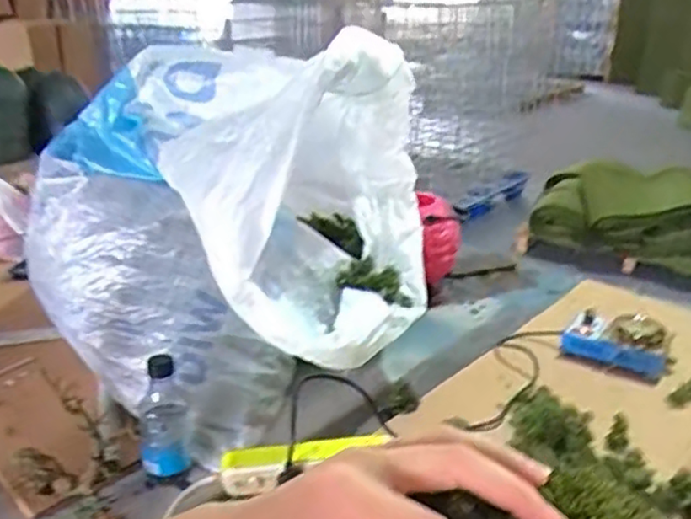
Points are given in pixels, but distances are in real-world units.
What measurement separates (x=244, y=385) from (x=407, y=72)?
515 mm

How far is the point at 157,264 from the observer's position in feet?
2.952

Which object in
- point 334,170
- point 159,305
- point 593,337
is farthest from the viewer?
point 334,170

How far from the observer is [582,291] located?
4.454 feet

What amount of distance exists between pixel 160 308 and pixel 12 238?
2.839ft

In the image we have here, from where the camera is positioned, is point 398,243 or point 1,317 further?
point 1,317

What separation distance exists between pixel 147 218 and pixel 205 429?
28.7cm

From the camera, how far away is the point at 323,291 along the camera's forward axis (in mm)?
1048

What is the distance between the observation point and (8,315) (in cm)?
129.6

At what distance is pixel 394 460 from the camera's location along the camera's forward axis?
12.17 inches

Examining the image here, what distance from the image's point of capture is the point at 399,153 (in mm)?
1156

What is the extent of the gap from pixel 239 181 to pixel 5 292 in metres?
0.896

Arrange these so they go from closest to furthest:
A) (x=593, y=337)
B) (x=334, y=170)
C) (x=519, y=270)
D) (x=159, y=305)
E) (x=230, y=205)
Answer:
(x=230, y=205) → (x=159, y=305) → (x=593, y=337) → (x=334, y=170) → (x=519, y=270)

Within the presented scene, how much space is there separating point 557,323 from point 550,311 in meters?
0.056

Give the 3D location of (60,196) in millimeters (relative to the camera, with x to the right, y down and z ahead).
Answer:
(-404, -89, 962)

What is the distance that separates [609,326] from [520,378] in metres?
0.186

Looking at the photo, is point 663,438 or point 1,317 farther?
point 1,317

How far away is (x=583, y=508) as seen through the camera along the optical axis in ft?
1.019

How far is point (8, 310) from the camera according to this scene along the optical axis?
1314 mm

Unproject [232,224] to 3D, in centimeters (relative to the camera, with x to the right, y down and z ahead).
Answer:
(-12.4, -3.8, 74.2)

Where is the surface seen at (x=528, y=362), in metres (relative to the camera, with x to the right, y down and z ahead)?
(0.298, 0.168, 1.105)

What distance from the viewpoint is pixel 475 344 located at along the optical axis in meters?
1.199

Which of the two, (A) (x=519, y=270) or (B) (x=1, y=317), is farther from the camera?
(A) (x=519, y=270)
